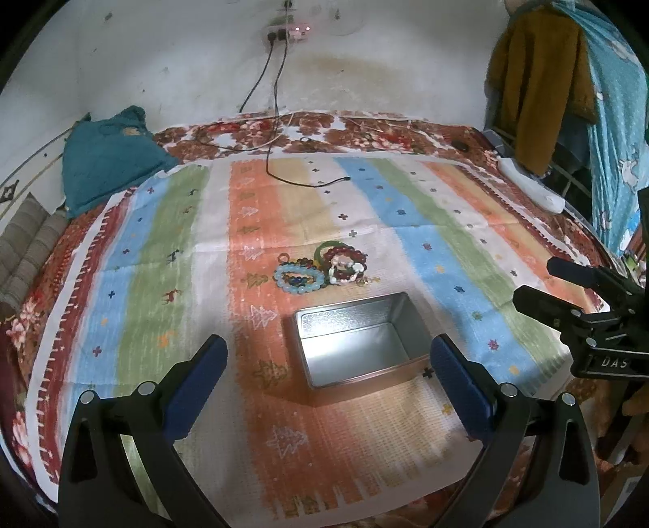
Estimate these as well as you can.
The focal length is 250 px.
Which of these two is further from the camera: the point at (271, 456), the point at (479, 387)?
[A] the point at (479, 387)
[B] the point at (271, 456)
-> B
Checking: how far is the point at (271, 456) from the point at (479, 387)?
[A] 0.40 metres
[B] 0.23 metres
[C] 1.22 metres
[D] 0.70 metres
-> B
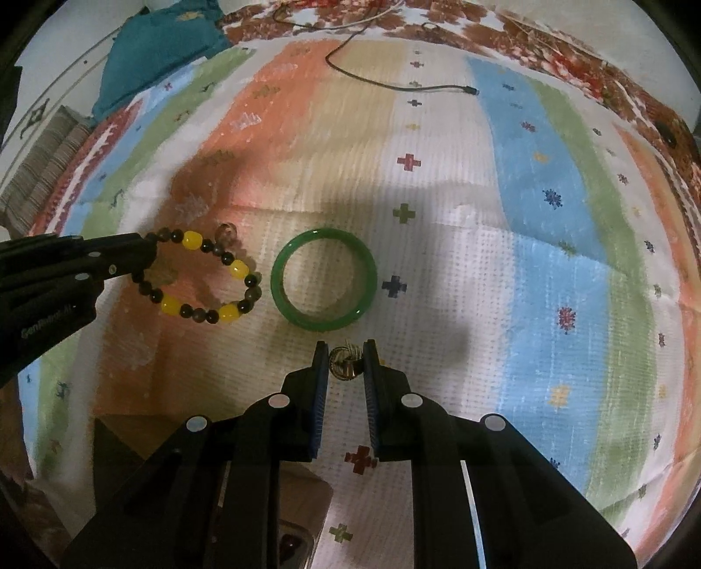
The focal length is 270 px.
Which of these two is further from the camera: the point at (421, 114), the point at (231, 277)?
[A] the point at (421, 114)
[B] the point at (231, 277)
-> A
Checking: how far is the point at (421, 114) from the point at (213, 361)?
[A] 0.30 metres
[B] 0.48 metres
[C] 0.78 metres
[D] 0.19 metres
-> A
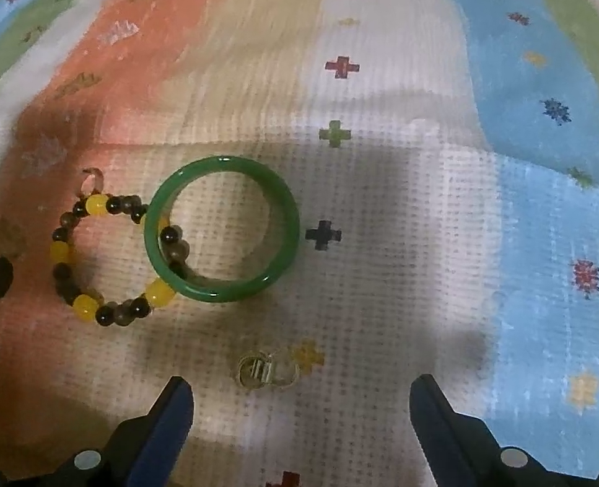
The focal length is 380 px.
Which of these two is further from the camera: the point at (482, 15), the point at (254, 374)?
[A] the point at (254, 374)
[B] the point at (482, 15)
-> B
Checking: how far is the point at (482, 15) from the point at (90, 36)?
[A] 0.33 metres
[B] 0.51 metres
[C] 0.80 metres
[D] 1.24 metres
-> A
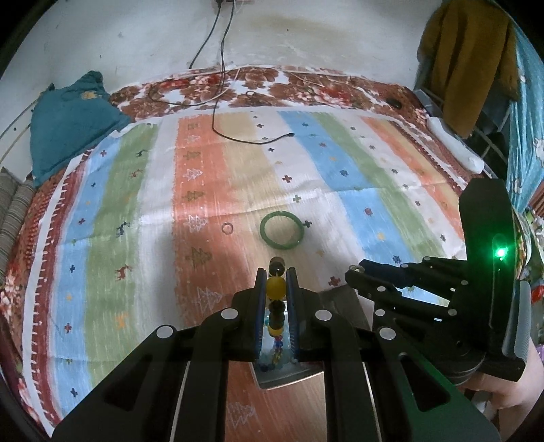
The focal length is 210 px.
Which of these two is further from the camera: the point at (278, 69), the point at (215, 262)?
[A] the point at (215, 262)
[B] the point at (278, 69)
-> B
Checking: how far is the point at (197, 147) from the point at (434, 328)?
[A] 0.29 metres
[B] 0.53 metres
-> B
